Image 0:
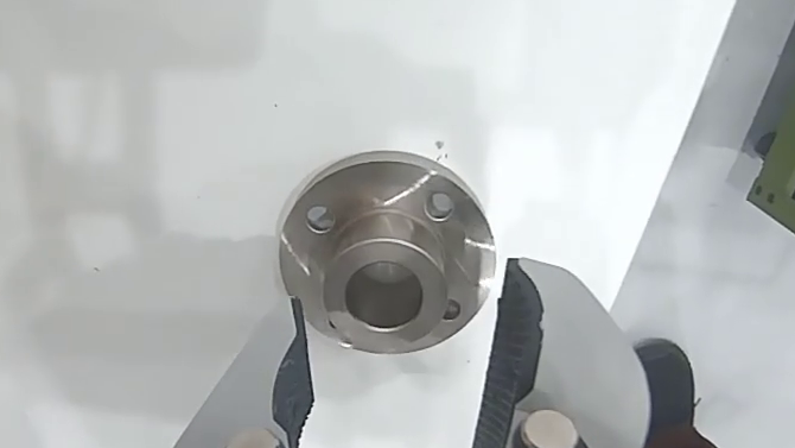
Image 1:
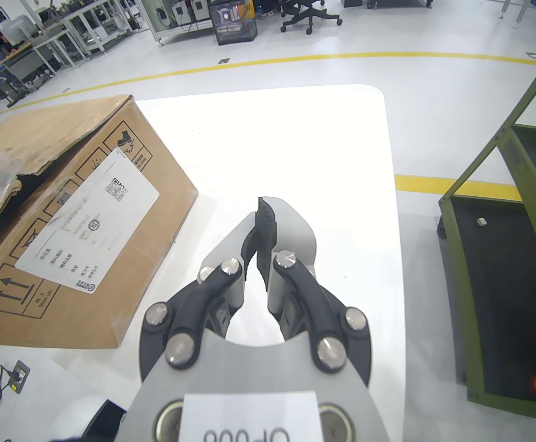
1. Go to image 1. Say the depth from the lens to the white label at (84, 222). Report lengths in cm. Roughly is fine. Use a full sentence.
Along the camera's viewing axis, the white label at (84, 222) is 18cm out.
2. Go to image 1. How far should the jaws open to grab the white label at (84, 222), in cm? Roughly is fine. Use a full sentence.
The white label at (84, 222) measures 7cm across.
